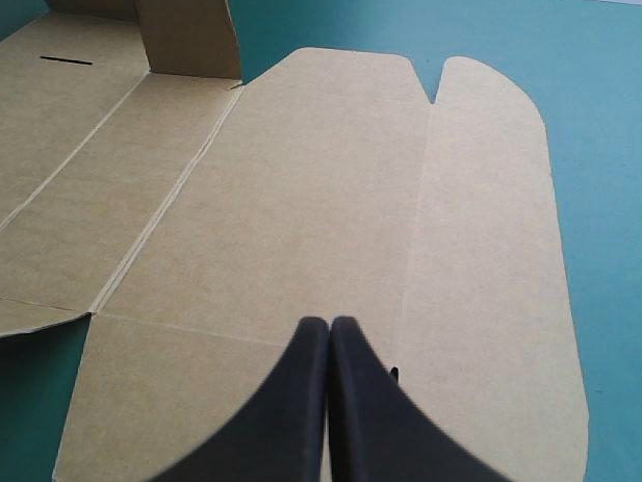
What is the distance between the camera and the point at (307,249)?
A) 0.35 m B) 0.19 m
A

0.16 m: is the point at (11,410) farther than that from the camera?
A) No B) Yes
B

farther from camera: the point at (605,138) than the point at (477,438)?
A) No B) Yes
B

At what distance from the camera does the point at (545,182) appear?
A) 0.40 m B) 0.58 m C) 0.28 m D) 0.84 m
A

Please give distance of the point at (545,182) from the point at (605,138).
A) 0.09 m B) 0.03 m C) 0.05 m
A

